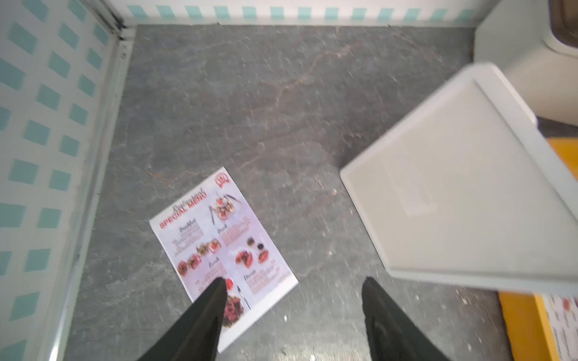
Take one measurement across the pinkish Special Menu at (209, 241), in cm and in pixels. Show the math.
Real size ≈ 21.0 cm
Endpoints: (181, 197), (259, 317)
Apparent size = √((259 − 181)² + (317 − 197)²) = 143 px
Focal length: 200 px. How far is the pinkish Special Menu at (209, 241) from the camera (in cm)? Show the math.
Distance from the camera = focal length × real size ÷ apparent size = 200 × 21.0 ÷ 143 = 29.4 cm
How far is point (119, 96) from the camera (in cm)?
37.3
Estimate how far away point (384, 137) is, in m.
0.24
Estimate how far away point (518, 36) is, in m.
0.31
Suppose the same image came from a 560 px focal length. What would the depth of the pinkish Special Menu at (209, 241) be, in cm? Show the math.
Distance from the camera = focal length × real size ÷ apparent size = 560 × 21.0 ÷ 143 = 82.2 cm
